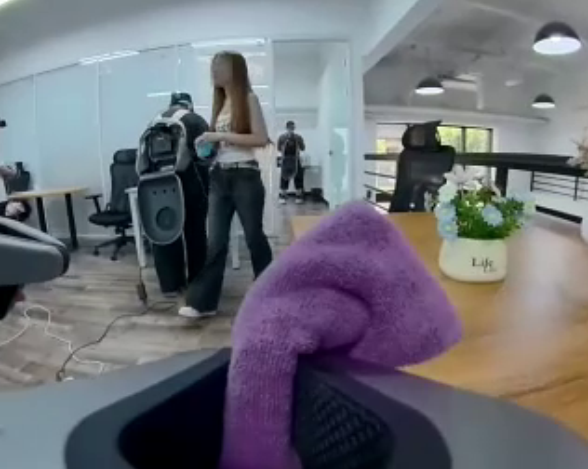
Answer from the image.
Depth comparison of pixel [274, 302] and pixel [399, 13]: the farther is pixel [399, 13].
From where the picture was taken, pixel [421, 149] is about 155 cm away.
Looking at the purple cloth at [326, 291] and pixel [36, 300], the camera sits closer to the purple cloth at [326, 291].
